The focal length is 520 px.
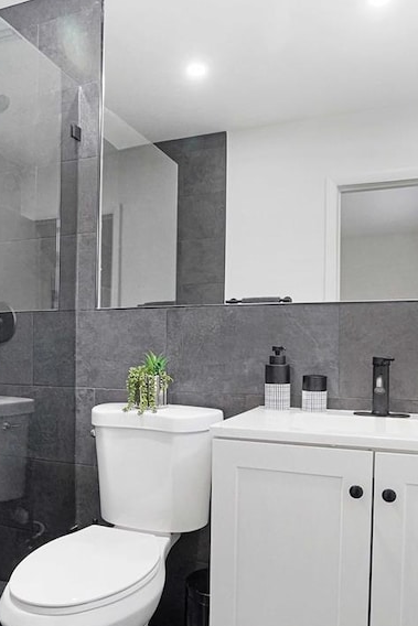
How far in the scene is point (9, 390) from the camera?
173 cm

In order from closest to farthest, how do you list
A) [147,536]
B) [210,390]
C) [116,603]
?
[116,603] < [147,536] < [210,390]

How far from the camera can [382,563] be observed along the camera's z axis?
3.66 ft

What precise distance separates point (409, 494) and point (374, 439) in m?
0.14

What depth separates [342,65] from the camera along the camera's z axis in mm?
1766

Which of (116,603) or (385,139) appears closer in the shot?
(116,603)

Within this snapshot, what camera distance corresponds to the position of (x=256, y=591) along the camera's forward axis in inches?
47.9

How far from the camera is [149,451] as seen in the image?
1519 millimetres

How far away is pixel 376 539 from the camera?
3.69 ft

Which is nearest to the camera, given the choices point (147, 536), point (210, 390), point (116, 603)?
point (116, 603)

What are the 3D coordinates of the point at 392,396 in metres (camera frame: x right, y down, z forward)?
(0.55, 0.26, 1.57)

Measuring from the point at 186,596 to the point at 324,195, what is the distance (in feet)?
4.44

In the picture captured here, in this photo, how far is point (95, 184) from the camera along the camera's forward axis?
2.08 meters

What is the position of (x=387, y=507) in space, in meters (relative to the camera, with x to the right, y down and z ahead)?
(0.39, 0.43, 1.12)

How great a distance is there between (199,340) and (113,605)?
91 cm

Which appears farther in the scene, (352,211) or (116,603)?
(352,211)

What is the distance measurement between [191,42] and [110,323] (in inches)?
40.9

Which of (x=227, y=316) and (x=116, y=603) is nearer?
(x=116, y=603)

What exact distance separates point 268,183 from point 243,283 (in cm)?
34

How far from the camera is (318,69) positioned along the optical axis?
70.4 inches

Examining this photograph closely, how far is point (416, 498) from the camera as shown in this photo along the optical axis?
1.11m

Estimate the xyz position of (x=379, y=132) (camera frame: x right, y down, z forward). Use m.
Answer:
(0.53, -0.55, 1.71)

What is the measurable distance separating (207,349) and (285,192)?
582mm
